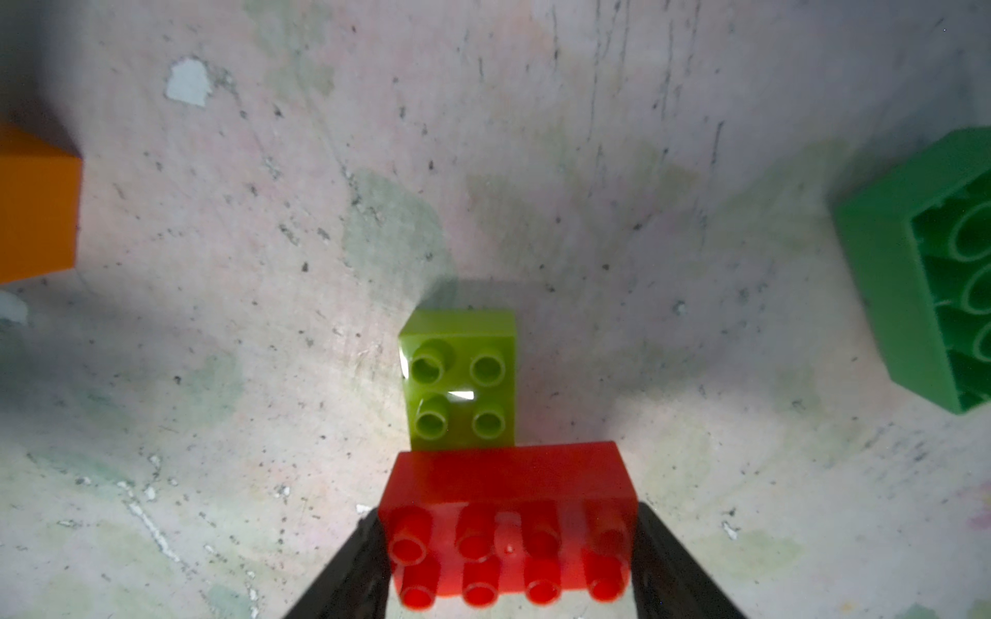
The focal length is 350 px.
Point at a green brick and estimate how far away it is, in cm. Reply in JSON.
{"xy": [456, 344], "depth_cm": 8.4}
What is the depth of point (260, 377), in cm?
11.8
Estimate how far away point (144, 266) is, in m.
0.105
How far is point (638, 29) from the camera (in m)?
0.085
